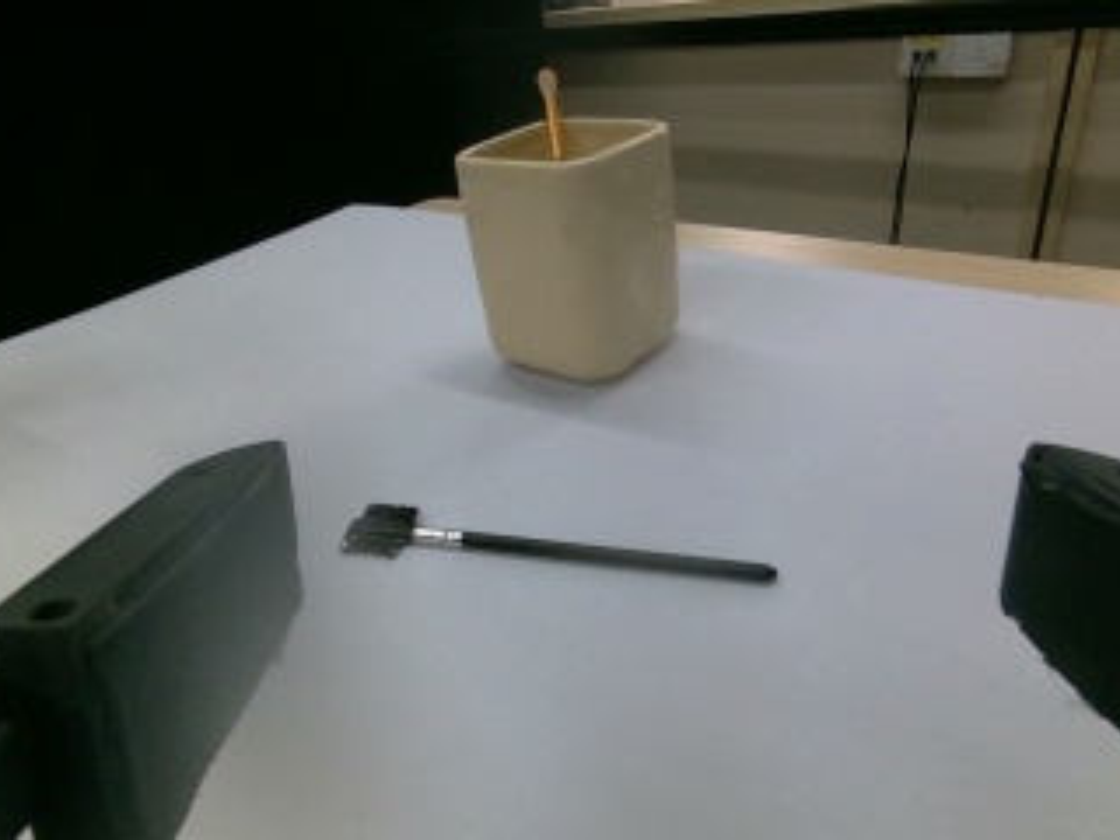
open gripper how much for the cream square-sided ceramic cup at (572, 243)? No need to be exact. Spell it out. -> ten centimetres
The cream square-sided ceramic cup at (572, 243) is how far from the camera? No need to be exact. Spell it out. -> thirty-three centimetres
